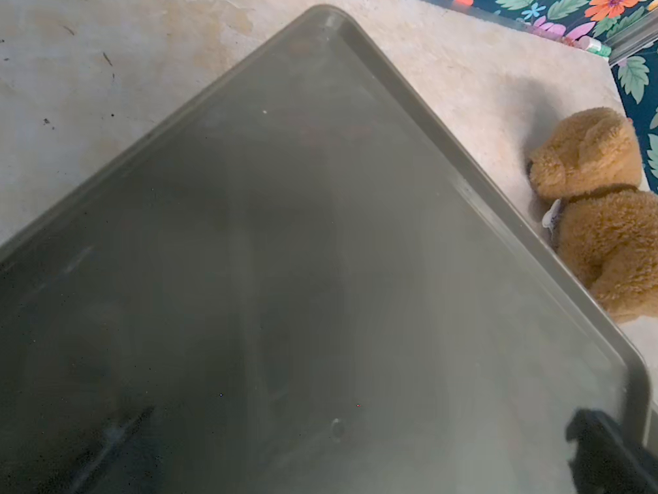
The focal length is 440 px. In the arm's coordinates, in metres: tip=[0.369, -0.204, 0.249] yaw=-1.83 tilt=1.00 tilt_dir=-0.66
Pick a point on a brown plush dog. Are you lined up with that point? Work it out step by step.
Brown plush dog: pixel (634, 252)
Going straight down, the gripper lands at: (318, 425)
Offset right in the picture ≈ 0.382 m
Offset up in the picture ≈ 0.124 m
Picture right, in the arm's axes = (cos(yaw), sin(yaw)) = (cos(-1.83), sin(-1.83)) = (-0.256, -0.967)
Picture up, in the arm's axes = (-sin(yaw), cos(yaw)) = (0.967, -0.256)
Move = offset right × picture right + offset up × picture up = 0.382 × (-0.256, -0.967) + 0.124 × (0.967, -0.256) = (0.022, -0.401) m
New position = tip + move = (0.369, -0.204) + (0.022, -0.401) = (0.391, -0.605) m
Distance to move = √(0.022² + (-0.401)²) = 0.402 m
Lined up (within 0.02 m)? 0.402 ≥ 0.02, so no
